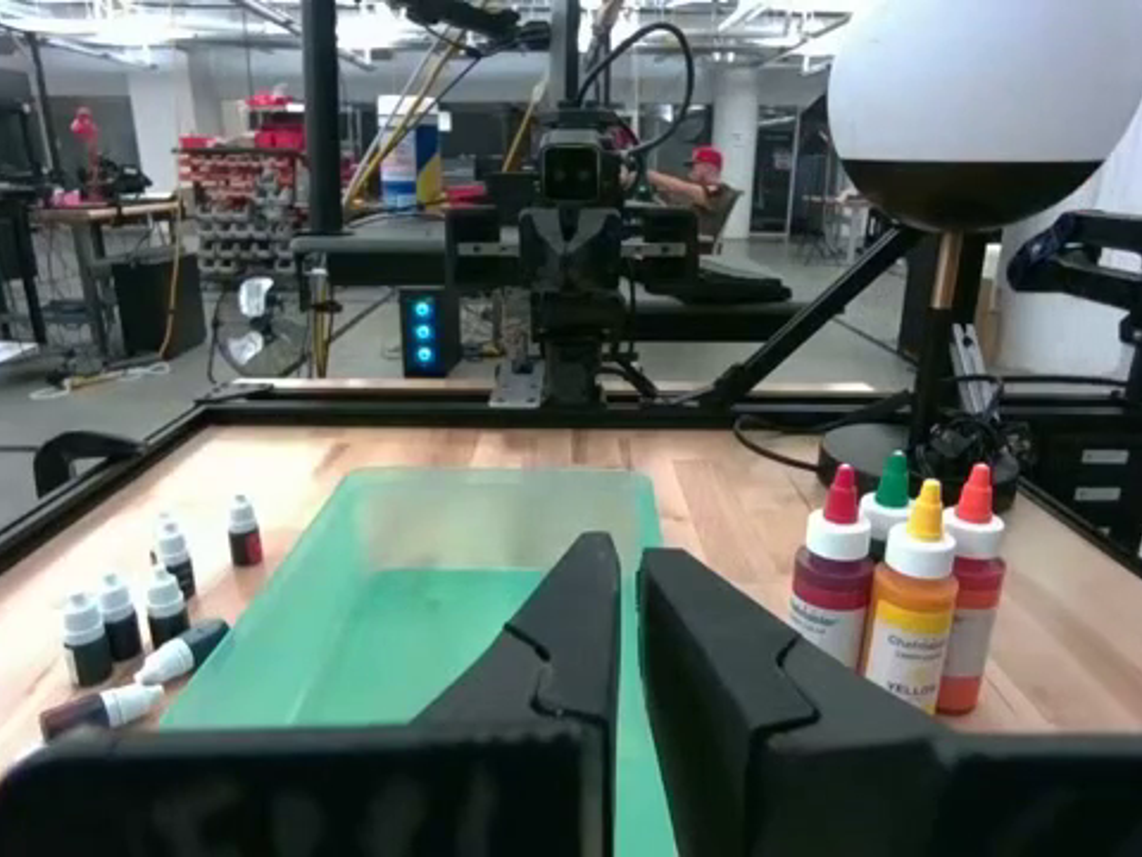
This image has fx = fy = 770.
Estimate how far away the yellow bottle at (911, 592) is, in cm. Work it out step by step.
True size ~ 3.4 cm
Endpoints: (875, 586), (954, 600)
Apparent size = sqrt((954 - 875)**2 + (600 - 586)**2) = 80 px
Depth = focal length * true size / apparent size = 770 * 3.4 / 80 = 32.7 cm
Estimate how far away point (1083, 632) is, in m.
0.469
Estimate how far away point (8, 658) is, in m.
0.431
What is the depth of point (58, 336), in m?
3.879
